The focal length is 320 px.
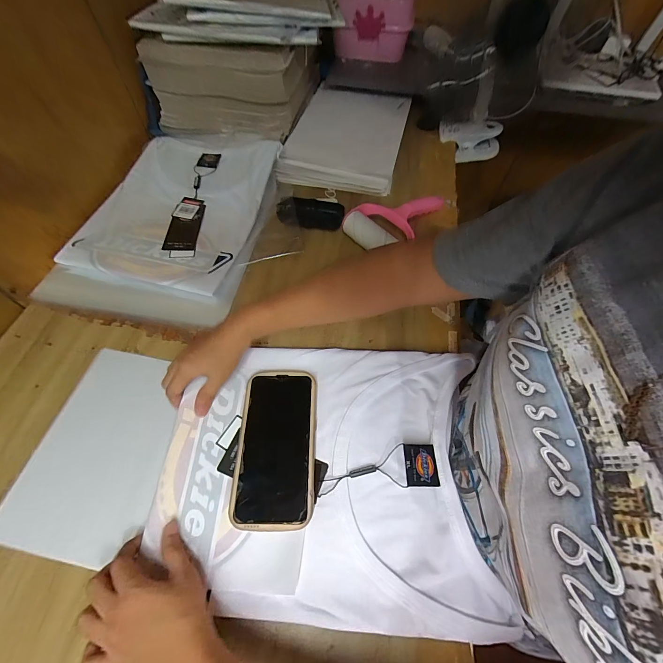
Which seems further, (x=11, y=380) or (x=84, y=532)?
(x=11, y=380)

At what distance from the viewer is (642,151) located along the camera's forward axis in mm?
171

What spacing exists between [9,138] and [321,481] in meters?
0.58

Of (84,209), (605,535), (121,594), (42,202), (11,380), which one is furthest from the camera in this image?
(84,209)

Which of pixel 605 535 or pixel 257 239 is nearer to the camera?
pixel 605 535

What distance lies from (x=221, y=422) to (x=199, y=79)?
61.1 centimetres

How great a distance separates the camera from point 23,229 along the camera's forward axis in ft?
1.41

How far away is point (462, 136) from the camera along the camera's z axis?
0.68 m

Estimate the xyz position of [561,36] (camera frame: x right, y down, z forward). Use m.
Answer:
(0.505, -0.648, 0.696)

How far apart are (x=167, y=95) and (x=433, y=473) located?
0.78m

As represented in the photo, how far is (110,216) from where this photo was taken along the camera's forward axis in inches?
20.54

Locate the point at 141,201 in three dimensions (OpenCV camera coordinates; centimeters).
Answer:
(-32.0, -21.8, 53.3)

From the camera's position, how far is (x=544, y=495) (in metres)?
0.18

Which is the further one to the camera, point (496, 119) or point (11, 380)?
point (496, 119)

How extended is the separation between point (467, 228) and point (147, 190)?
53.4 cm

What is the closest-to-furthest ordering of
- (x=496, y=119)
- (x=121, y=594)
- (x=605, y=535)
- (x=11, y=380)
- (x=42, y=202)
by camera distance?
(x=605, y=535), (x=121, y=594), (x=11, y=380), (x=42, y=202), (x=496, y=119)

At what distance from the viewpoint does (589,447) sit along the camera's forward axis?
173 mm

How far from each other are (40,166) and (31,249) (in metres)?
0.12

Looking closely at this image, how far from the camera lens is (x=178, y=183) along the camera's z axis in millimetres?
559

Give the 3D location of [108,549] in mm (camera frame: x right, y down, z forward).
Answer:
(-217, 212, 307)

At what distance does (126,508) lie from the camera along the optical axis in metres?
0.33

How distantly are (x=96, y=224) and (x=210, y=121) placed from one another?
11.78 inches

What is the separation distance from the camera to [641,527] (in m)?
0.14
